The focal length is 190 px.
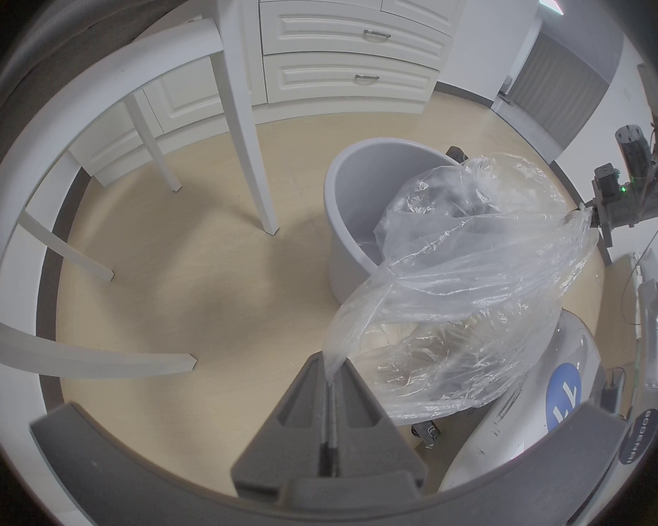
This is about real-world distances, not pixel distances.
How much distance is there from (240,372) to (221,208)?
1.276ft

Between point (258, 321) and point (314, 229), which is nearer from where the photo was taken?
point (258, 321)

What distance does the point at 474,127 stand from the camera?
2.818ft

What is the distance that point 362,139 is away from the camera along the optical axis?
0.60m

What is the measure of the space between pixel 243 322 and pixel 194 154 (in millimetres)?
621

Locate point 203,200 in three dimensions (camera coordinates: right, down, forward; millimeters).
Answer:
(-346, -171, 440)

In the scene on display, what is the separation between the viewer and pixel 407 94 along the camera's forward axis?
644mm

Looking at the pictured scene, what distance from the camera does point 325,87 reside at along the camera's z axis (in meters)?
0.55

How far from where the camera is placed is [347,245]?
0.480 ft

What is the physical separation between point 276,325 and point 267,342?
0.04 meters

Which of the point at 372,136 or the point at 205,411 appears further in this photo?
the point at 372,136

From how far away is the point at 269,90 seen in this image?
49.1 cm

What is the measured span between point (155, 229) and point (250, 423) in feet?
1.73

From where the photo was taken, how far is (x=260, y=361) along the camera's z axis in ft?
1.02

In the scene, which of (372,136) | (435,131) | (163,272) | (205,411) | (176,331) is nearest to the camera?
(205,411)

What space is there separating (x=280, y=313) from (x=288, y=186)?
1.084 feet

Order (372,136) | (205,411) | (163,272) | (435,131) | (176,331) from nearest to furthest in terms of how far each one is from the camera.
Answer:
(205,411), (176,331), (163,272), (372,136), (435,131)

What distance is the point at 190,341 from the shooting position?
0.31 metres

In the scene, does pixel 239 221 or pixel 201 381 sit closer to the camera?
pixel 201 381

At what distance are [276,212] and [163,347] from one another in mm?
401

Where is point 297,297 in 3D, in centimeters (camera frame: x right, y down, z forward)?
(-6.3, 6.8, 36.4)

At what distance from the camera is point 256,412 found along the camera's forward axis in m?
0.27

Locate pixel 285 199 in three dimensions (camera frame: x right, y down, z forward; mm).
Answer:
(-112, -164, 460)
